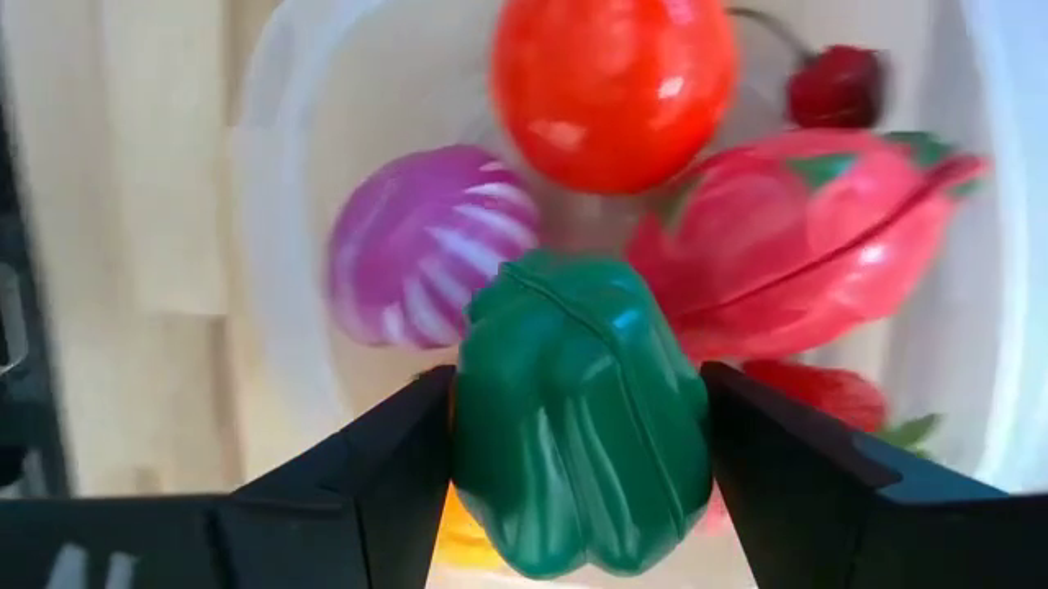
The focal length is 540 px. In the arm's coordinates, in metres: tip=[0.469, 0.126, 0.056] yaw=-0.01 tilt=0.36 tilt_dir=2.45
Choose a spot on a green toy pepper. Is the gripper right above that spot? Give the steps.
Green toy pepper: at (573, 427)
Spot straight below the gripper: (585, 386)
Gap right in the picture ≈ 0.003 m
Gap up in the picture ≈ 0.002 m
Picture right, in the arm's axes = (cos(yaw), sin(yaw)) = (cos(-0.01), sin(-0.01)) = (1.000, -0.010)
Picture up, in the arm's axes = (-sin(yaw), cos(yaw)) = (0.010, 1.000)
Move = gap right * picture right + gap up * picture up = 0.003 * (1.000, -0.010) + 0.002 * (0.010, 1.000) = (0.003, 0.002) m
Target = tip + move = (0.469, 0.126) + (0.003, 0.002) = (0.472, 0.128) m
Distance to move = sqrt(0.003^2 + 0.002^2) = 0.004 m
Lined up (within 0.02 m)? 0.004 < 0.02, so yes
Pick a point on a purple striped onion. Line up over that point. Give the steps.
Purple striped onion: at (429, 244)
Spot straight below the gripper: (585, 386)
Gap right in the picture ≈ -0.035 m
Gap up in the picture ≈ 0.029 m
Picture right, in the arm's axes = (cos(yaw), sin(yaw)) = (cos(-0.01), sin(-0.01)) = (1.000, -0.010)
Picture up, in the arm's axes = (-sin(yaw), cos(yaw)) = (0.010, 1.000)
Move = gap right * picture right + gap up * picture up = -0.035 * (1.000, -0.010) + 0.029 * (0.010, 1.000) = (-0.035, 0.029) m
Target = tip + move = (0.469, 0.126) + (-0.035, 0.029) = (0.434, 0.155) m
Distance to move = sqrt((-0.035)^2 + 0.029^2) = 0.045 m
Lined up to begin with (within 0.02 m)? 0.045 >= 0.02, so no
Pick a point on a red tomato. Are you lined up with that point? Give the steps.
Red tomato: at (609, 74)
Spot straight below the gripper: (585, 386)
Gap right in the picture ≈ 0.003 m
Gap up in the picture ≈ 0.061 m
Picture right, in the arm's axes = (cos(yaw), sin(yaw)) = (cos(-0.01), sin(-0.01)) = (1.000, -0.010)
Picture up, in the arm's axes = (-sin(yaw), cos(yaw)) = (0.010, 1.000)
Move = gap right * picture right + gap up * picture up = 0.003 * (1.000, -0.010) + 0.061 * (0.010, 1.000) = (0.004, 0.061) m
Target = tip + move = (0.469, 0.126) + (0.004, 0.061) = (0.473, 0.187) m
Distance to move = sqrt(0.004^2 + 0.061^2) = 0.061 m
Lined up (within 0.02 m)? 0.061 >= 0.02, so no
